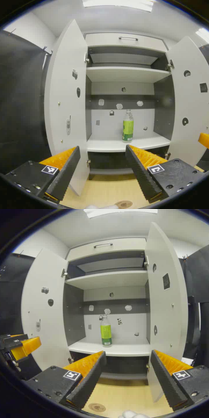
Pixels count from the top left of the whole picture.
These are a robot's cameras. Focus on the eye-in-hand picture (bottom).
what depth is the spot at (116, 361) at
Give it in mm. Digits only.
628
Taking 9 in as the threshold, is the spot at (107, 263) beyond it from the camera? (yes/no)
yes
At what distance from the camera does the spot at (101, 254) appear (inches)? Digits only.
17.3
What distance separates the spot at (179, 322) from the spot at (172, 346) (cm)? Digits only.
6.7
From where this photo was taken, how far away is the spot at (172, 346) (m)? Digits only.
0.148
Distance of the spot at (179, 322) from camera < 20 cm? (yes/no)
yes
